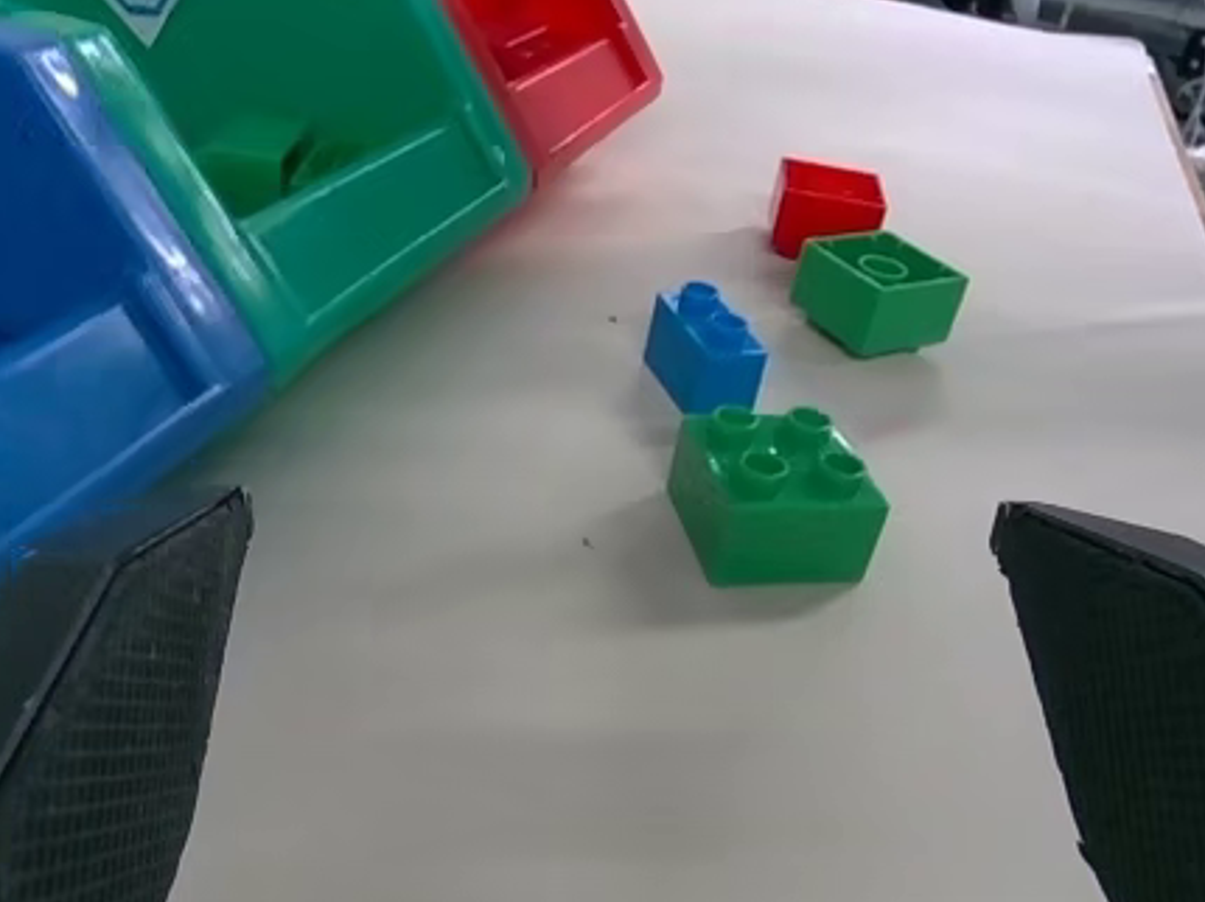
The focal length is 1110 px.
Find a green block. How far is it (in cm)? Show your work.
Pixel: (783, 508)
Endpoints: (671, 497), (884, 497)
Span in the image = 884 - 671 = 213 px
True span: about 4.2 cm
Distance from the camera = focal length * true span / span in the image = 1110 * 4.2 / 213 = 21.9 cm
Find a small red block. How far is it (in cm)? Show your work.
Pixel: (819, 200)
Endpoints: (776, 205), (883, 225)
Span in the image = sqrt((883 - 776)^2 + (225 - 205)^2) = 109 px
True span: about 3.4 cm
Distance from the camera = focal length * true span / span in the image = 1110 * 3.4 / 109 = 34.6 cm
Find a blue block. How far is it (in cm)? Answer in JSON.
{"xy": [701, 354], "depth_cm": 25.3}
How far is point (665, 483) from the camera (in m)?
0.236
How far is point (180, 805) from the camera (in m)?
0.082
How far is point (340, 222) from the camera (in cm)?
22.6
